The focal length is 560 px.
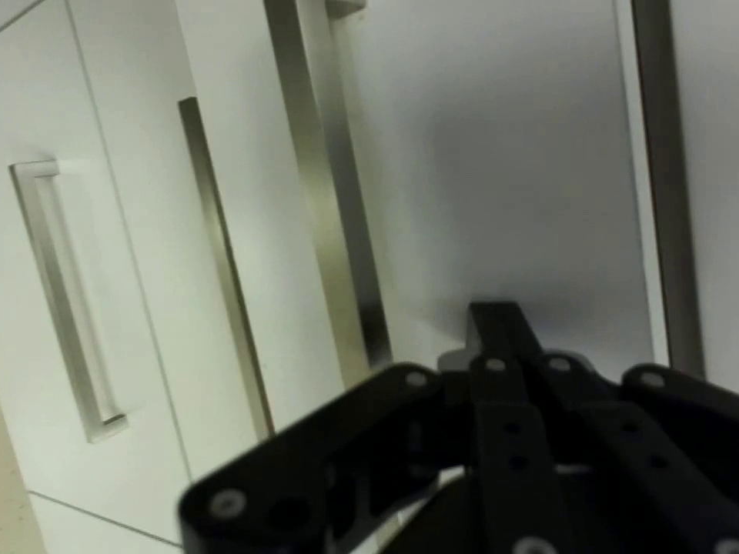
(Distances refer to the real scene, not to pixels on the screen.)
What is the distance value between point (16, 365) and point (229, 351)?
1.485 feet

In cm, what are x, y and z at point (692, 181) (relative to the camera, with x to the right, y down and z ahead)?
(11.0, -3.3, 18.8)

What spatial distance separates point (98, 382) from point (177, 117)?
1.004 feet

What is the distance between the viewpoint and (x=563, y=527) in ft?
0.24

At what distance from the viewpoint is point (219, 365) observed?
16.72 inches

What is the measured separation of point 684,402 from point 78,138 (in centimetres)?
49.8

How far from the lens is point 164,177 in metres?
0.41

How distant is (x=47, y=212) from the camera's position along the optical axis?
534mm

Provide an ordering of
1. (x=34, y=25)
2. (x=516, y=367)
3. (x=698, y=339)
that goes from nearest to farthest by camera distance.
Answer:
(x=516, y=367), (x=698, y=339), (x=34, y=25)

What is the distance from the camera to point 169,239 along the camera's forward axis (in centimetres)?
42.6

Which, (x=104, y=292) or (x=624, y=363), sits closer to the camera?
(x=624, y=363)

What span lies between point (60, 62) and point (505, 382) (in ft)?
1.62

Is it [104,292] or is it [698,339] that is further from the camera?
[104,292]

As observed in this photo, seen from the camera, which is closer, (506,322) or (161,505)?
(506,322)

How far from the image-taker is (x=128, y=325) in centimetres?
50.1

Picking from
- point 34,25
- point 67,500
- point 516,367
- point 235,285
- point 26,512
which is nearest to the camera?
point 516,367

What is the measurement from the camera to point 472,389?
0.380ft

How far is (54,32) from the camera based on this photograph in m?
0.47

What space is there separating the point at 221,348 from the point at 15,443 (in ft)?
1.86

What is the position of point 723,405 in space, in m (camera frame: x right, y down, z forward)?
(0.069, 0.025, 0.108)

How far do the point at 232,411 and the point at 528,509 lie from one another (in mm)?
381

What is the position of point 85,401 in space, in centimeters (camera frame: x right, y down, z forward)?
(-26.8, 11.8, 54.5)

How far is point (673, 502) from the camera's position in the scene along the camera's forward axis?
2.98 inches
